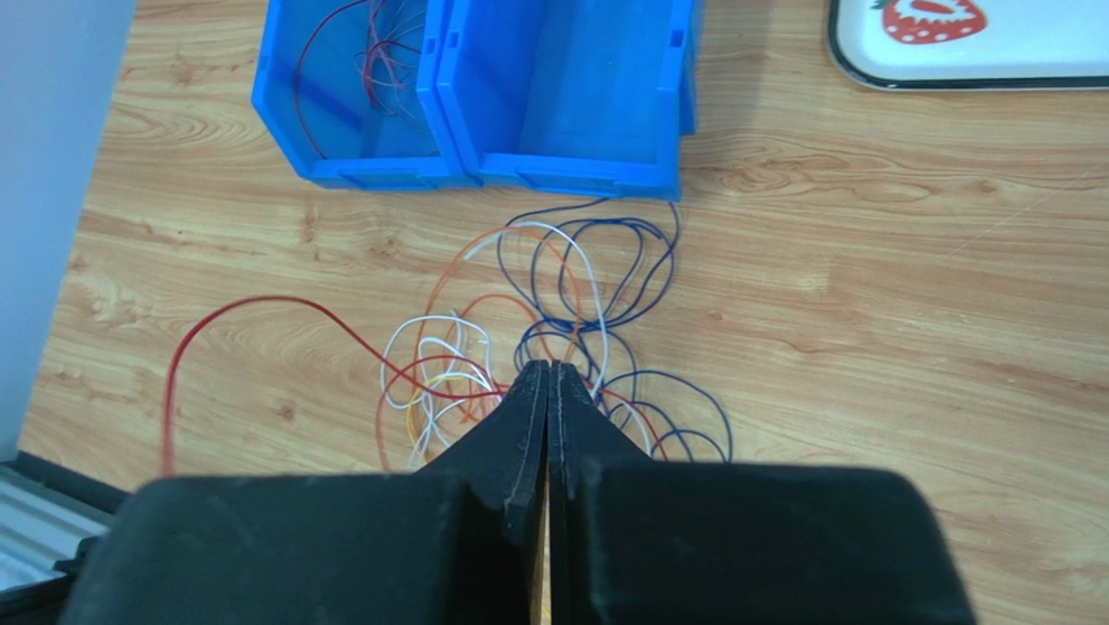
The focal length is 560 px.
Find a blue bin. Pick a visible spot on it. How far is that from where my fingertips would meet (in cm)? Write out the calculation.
Where the fingertips would meet: pixel (545, 374), depth ≈ 14.9 cm
Blue bin: pixel (568, 85), depth ≈ 44.7 cm
Forward = object depth - fingertip depth = 44.7 - 14.9 = 29.8 cm
Right of the fingertips ≈ 1.7 cm
Down from the fingertips ≈ -19.6 cm
Distance = √(forward² + right² + down²) = √(29.8² + 1.7² + (-19.6)²) = 35.7 cm
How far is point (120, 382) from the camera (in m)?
0.565
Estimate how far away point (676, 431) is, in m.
0.386
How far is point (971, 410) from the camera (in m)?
0.334
